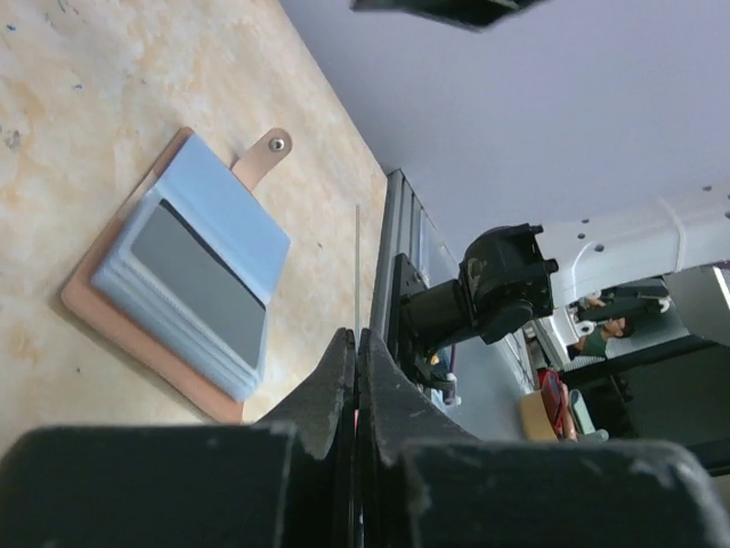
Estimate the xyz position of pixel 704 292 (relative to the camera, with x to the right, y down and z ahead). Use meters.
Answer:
(0.696, 0.039, 1.014)

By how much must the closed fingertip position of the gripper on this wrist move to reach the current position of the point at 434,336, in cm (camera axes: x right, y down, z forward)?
(7.0, 4.2, 33.9)

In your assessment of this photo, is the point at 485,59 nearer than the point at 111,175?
No

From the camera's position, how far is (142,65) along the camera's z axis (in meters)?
0.29

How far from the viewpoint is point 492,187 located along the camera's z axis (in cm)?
75.9

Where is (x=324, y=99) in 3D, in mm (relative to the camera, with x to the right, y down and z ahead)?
(-48, -204, 577)

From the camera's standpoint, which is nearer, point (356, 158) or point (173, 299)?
point (173, 299)

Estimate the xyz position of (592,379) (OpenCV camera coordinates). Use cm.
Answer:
(227.1, 105.5, 493.5)

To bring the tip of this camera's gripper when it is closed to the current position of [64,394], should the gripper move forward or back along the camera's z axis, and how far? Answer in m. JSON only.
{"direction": "forward", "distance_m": 0.030}

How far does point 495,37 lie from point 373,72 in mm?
164

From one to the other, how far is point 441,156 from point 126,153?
551mm

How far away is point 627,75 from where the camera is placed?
0.64 m

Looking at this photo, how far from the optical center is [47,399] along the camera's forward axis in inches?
6.83

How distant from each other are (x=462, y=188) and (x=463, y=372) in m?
0.29

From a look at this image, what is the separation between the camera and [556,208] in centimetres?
76.3

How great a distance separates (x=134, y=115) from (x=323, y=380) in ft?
0.78

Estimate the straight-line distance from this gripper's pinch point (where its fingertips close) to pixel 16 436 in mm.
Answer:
119

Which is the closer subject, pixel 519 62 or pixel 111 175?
pixel 111 175

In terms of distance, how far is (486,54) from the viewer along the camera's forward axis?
64.6cm

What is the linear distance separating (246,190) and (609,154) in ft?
1.91

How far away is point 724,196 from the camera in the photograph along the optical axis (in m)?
0.41

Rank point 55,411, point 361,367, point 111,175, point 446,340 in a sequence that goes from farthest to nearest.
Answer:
1. point 446,340
2. point 111,175
3. point 55,411
4. point 361,367

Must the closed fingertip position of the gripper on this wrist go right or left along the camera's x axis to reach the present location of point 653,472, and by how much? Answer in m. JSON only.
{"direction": "right", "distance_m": 0.021}

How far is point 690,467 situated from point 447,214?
2.559ft

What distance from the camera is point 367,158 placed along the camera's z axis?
64.5cm

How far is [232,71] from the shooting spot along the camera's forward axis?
1.302ft

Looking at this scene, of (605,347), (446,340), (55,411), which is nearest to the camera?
(55,411)
